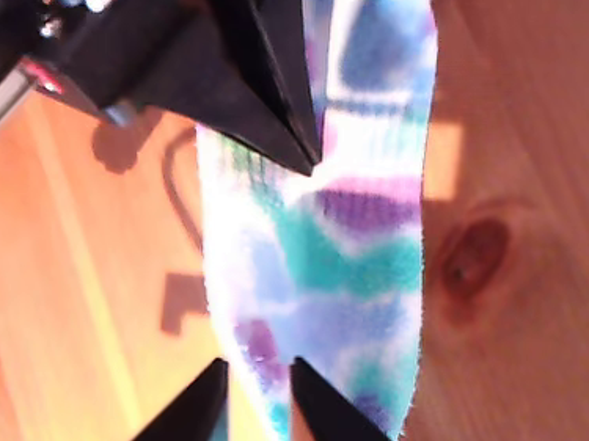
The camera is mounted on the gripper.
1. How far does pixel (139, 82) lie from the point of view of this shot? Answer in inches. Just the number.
5.6
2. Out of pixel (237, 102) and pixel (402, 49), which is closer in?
pixel (237, 102)
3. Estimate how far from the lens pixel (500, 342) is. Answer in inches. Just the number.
8.0
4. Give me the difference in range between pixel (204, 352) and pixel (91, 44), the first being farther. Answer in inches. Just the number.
3.6
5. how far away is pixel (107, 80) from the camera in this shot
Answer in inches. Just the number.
5.5
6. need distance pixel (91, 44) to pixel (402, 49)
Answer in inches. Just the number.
4.0
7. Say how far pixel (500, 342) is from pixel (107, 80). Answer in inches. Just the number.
5.1
